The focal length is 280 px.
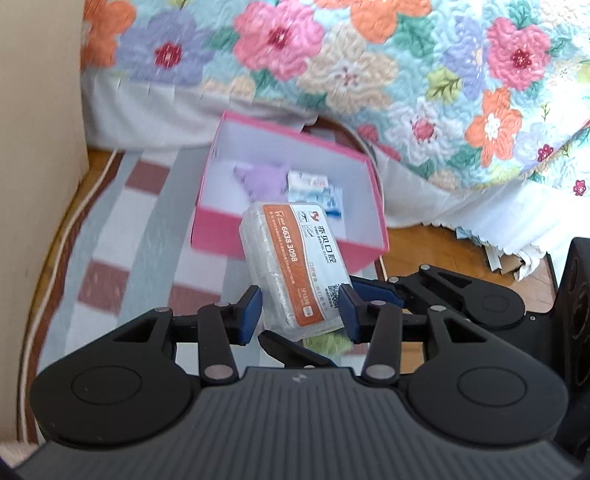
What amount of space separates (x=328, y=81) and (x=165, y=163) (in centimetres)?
31.3

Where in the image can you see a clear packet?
(295, 266)

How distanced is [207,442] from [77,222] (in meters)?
0.420

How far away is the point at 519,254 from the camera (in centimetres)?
69.6

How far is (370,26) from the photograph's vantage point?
0.302 meters

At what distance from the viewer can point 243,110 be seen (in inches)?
18.66

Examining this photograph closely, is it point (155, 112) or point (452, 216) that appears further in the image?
point (452, 216)

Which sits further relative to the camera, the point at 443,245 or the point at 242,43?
the point at 443,245

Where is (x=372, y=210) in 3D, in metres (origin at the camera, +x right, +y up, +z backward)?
(0.129, 0.028, -0.460)

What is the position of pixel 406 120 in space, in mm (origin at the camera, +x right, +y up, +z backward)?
(188, 183, -420)

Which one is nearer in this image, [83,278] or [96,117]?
[83,278]

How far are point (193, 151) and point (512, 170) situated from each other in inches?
25.10

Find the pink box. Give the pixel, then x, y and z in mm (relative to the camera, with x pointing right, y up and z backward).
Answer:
[350,173], at (107, 107, -534)

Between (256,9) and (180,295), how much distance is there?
0.455 meters

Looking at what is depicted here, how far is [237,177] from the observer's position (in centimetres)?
48.0

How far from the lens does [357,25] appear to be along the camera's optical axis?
306mm

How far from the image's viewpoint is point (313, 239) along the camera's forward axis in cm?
16.2

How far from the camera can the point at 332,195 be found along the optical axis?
53.0 centimetres

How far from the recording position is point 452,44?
0.954ft

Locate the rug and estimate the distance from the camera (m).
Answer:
(122, 236), 0.342 m
